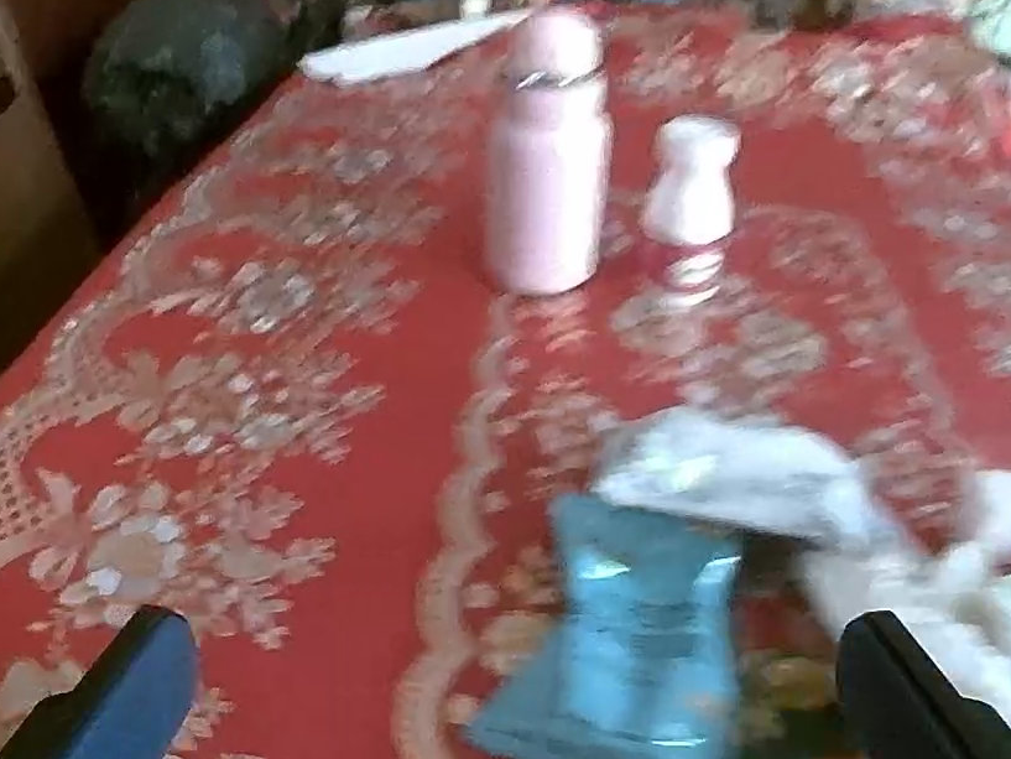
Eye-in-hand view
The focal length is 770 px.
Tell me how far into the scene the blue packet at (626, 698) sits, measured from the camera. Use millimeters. About 238mm
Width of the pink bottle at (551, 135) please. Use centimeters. About 6.9cm
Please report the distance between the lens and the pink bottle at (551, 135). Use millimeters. About 397mm
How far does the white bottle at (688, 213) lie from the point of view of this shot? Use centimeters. About 42.4cm
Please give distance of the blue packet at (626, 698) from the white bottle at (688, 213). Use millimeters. About 287mm
